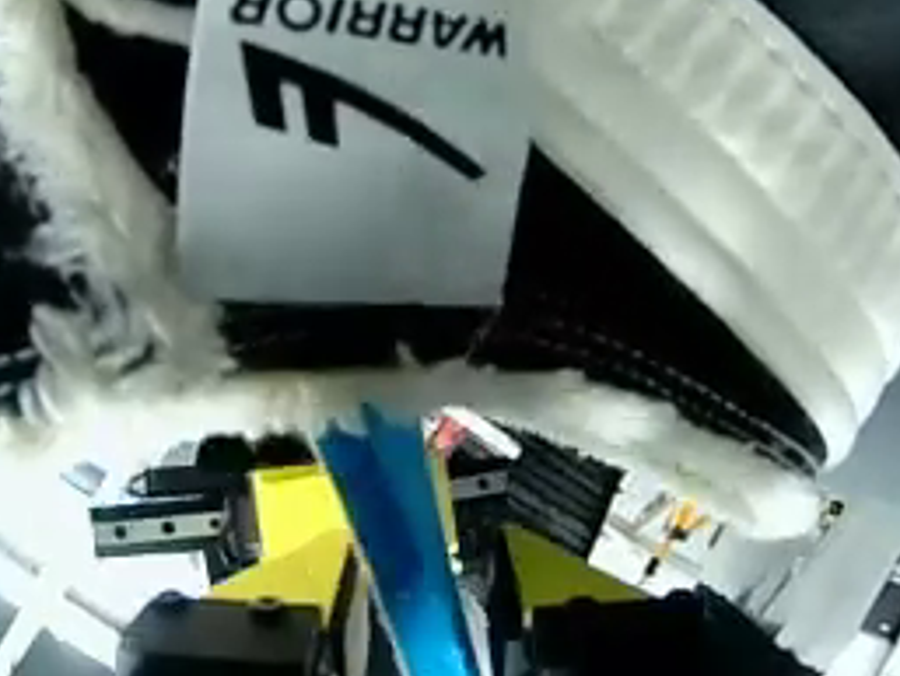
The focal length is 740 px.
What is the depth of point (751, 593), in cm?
128.3
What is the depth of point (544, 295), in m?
0.086
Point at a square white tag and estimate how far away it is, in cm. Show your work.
Location: (355, 131)
Opposite edges: (188, 115), (526, 144)
Apparent size = √((526 − 188)² + (144 − 115)²) = 339 px
Real size ≈ 3.8 cm
Distance from the camera = focal length × real size ÷ apparent size = 740 × 3.8 ÷ 339 = 8.3 cm
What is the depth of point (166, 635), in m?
0.070
